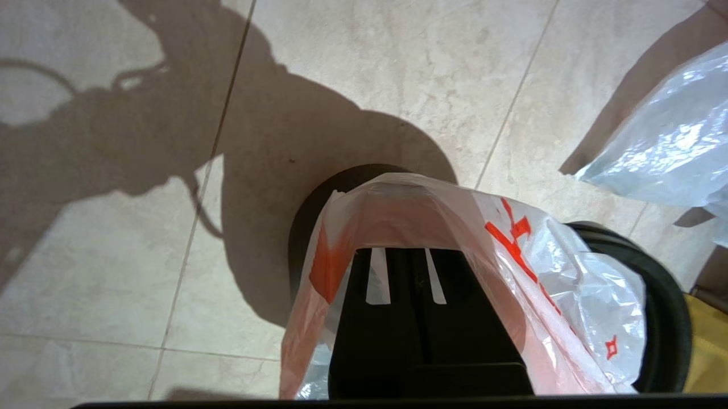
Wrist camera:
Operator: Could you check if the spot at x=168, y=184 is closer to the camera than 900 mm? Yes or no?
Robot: yes
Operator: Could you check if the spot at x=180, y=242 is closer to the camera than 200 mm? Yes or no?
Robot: no
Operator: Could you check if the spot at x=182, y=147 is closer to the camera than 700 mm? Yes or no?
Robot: yes
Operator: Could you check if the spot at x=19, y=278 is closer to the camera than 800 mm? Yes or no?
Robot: yes
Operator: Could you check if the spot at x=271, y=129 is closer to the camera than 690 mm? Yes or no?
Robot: yes
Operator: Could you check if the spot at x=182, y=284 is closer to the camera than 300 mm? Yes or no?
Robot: no
